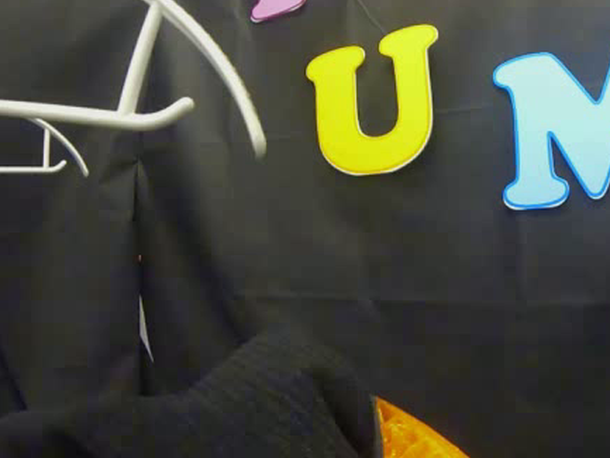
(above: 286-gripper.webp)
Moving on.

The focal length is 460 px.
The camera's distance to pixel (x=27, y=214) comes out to 103.3 centimetres.
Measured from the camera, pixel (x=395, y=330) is 73.8 centimetres away.
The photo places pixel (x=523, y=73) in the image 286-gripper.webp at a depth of 64.0 centimetres.
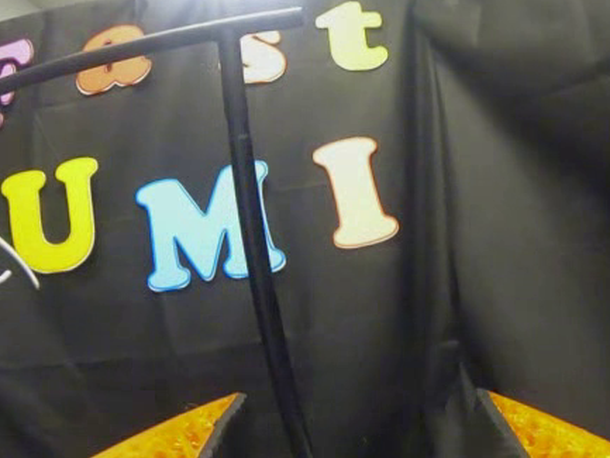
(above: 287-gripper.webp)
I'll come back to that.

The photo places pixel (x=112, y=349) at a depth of 99.1 centimetres.
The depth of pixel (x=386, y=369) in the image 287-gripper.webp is 108.2 centimetres.
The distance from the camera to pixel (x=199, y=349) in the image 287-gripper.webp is 104.1 centimetres.
